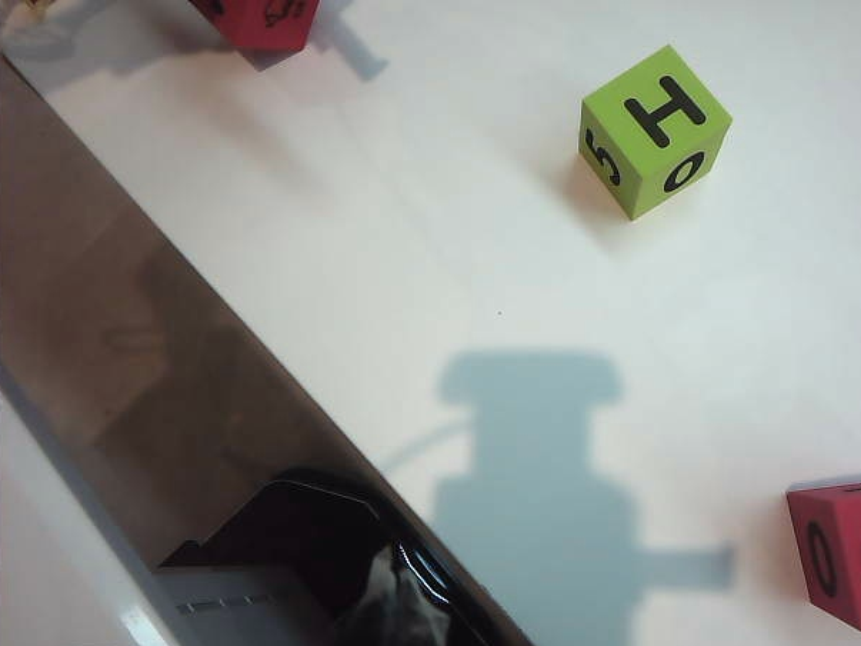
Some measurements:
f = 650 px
Is the gripper currently to the right of the red block located at 850,528, so that it must move left?
no
Where's the lime green block located at 653,125 relative to you, gripper frame, all three ways? (Unit: centimetres) Positive means left and up and forward.
[-9.6, 0.8, 25.5]
If the gripper moves 20 cm in the direction it points, is it still short of the red block located at 850,528, or not?
no
